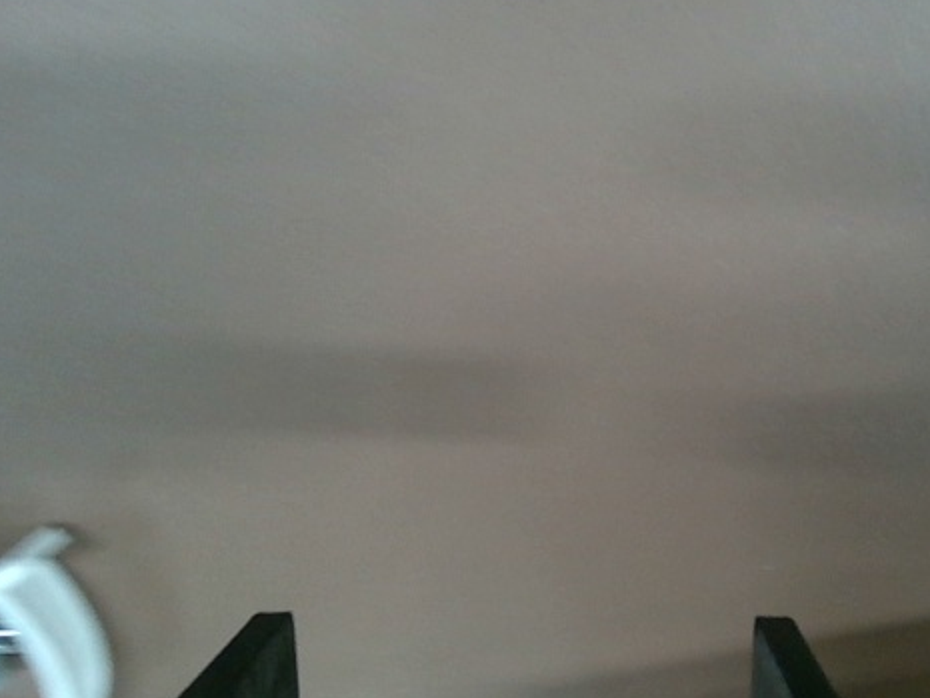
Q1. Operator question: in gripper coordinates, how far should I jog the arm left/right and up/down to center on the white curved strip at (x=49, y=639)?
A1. 20.0 centimeters left, 6.0 centimeters down.

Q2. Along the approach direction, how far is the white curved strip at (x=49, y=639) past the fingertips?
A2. 14.0 centimeters.

